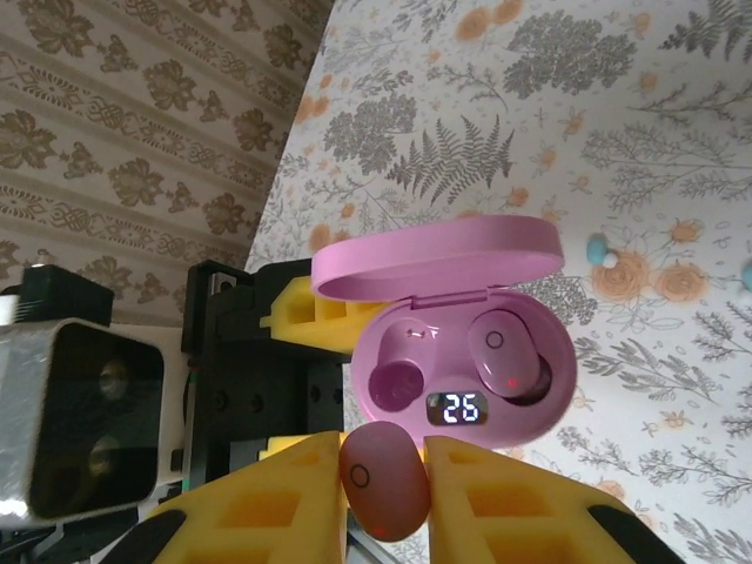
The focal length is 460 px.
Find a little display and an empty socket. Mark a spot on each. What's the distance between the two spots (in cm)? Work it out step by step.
Little display: at (457, 407), depth ≈ 11.6 cm
Empty socket: at (394, 383), depth ≈ 12.9 cm
Offset in the image plane ≈ 1.6 cm
Depth offset = 12.9 − 11.6 = 1.3 cm
Straight-line distance = √(offset in the image plane² + depth offset²) = √(1.6² + 1.3²) = 2.1 cm
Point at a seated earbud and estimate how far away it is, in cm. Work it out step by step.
Pixel: (508, 354)
Edge pixels: (486, 311), (521, 396)
Span in pixels = √((521 − 486)² + (396 − 311)²) = 92 px
Real span ≈ 2.2 cm
Depth = focal length × real span / span in pixels = 460 × 2.2 / 92 = 11.0 cm
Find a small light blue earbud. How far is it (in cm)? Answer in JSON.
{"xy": [598, 247], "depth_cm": 37.2}
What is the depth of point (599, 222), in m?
0.376
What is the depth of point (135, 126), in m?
0.609
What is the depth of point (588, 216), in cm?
38.3
